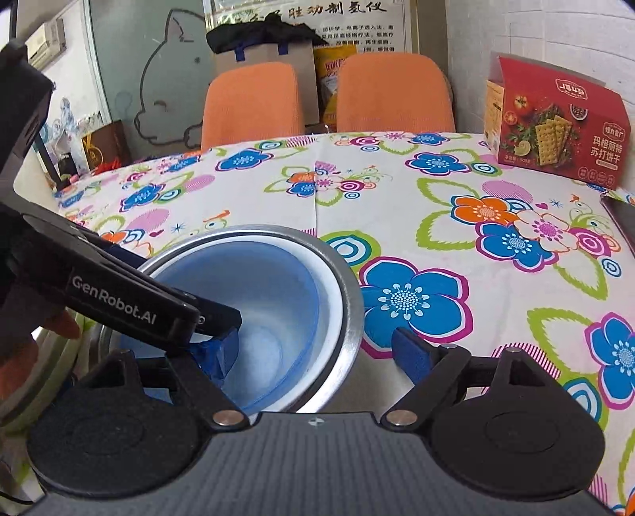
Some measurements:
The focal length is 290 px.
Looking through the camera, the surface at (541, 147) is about 29 centimetres away.
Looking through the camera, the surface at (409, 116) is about 80 centimetres away.
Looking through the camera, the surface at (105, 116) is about 135 centimetres away.
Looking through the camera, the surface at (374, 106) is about 81 centimetres away.
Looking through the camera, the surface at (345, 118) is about 83 centimetres away.
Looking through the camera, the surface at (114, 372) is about 7 centimetres away.
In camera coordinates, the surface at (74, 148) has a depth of 147 centimetres.
